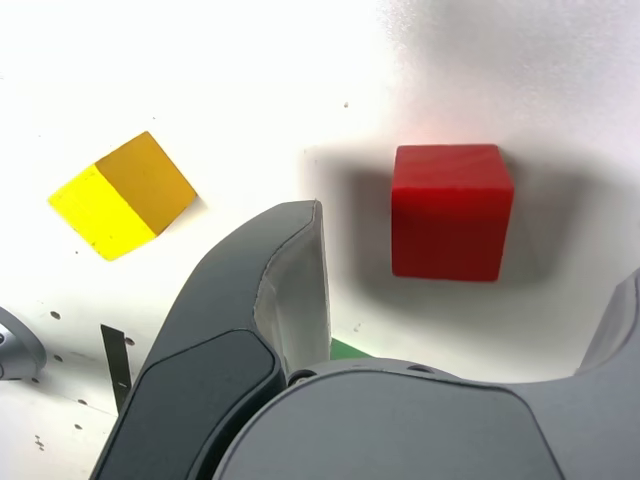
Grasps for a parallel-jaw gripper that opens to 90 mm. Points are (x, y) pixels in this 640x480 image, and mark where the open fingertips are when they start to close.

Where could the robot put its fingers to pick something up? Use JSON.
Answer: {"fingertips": [[370, 197], [525, 199]]}

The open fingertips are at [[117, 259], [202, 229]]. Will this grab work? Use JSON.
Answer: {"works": false, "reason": "slips"}

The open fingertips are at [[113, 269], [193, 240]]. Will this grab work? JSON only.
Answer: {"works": false, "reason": "slips"}

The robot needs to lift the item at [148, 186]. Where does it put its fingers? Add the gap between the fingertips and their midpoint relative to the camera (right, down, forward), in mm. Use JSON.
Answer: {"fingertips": [[104, 115], [173, 245]], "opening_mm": 74, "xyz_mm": [-89, -28, 199]}

